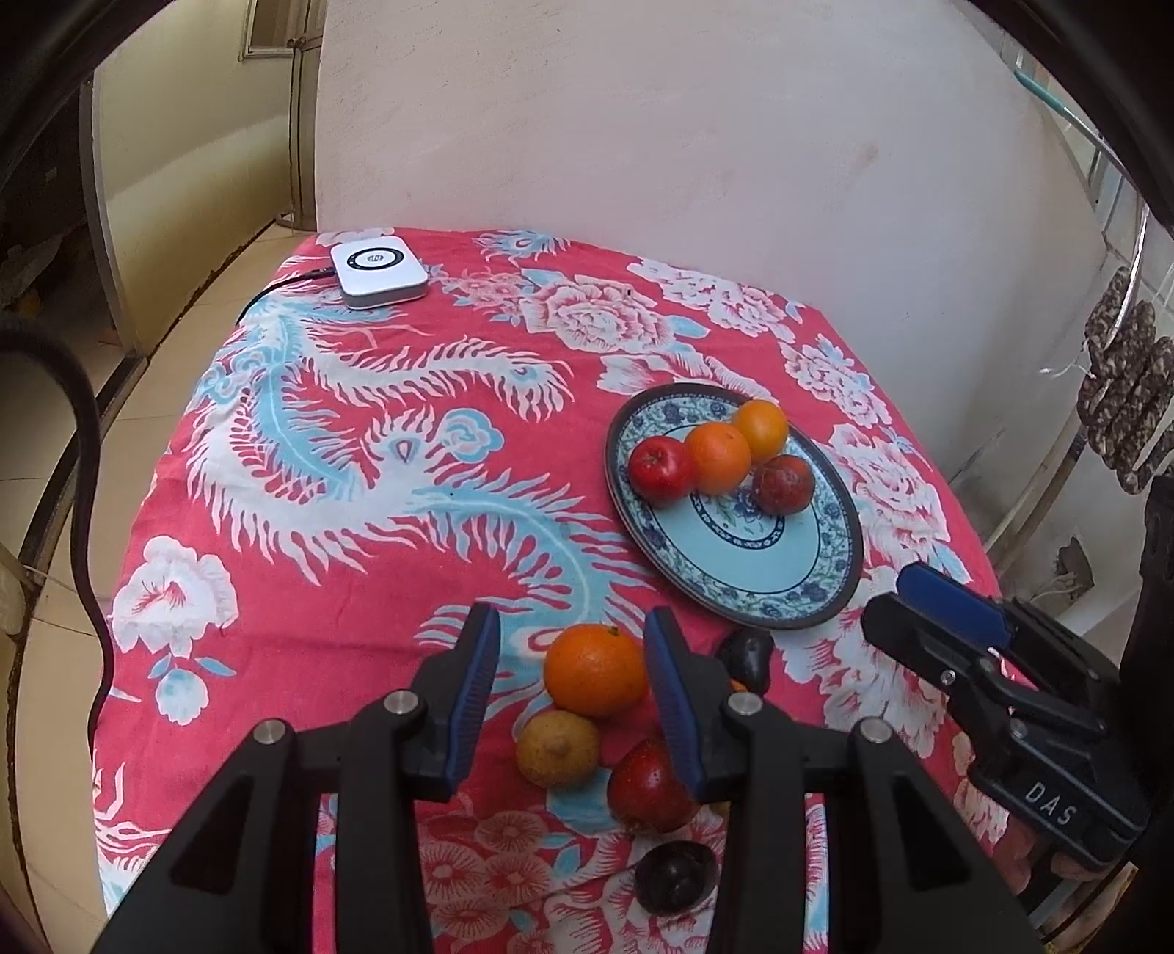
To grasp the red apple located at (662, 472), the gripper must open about 1 inch.
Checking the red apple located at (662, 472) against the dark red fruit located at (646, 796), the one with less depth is the dark red fruit.
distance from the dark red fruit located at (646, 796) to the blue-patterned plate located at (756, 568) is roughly 5 inches
